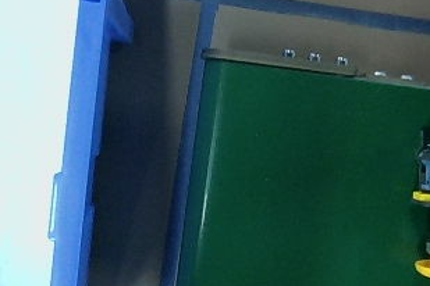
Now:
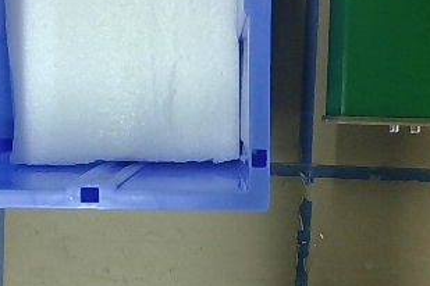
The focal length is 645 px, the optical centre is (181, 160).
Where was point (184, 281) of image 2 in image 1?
out of view
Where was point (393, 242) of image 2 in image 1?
out of view
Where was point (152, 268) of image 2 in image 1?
out of view
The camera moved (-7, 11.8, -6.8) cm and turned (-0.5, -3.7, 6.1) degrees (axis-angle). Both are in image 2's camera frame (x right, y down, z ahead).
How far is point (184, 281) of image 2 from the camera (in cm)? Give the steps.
Same point in image 1: out of view, so can't triangulate
Estimated depth ≈ 50.4 cm
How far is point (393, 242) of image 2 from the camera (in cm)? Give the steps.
Same point in image 1: out of view, so can't triangulate
Estimated depth ≈ 49.3 cm
